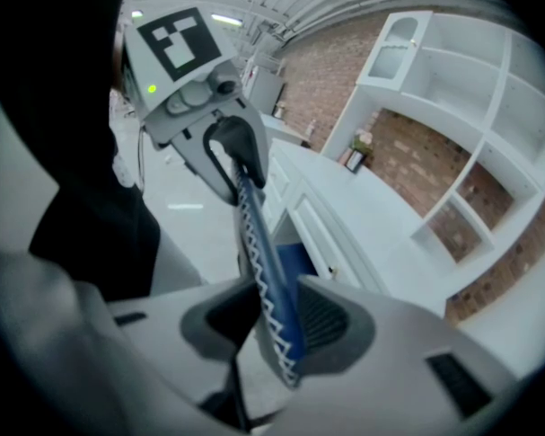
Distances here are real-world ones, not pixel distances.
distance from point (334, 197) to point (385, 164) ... 68 cm
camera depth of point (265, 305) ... 8 cm
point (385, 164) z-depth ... 67 cm
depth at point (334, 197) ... 39 cm
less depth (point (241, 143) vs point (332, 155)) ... point (241, 143)
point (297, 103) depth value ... 153 cm
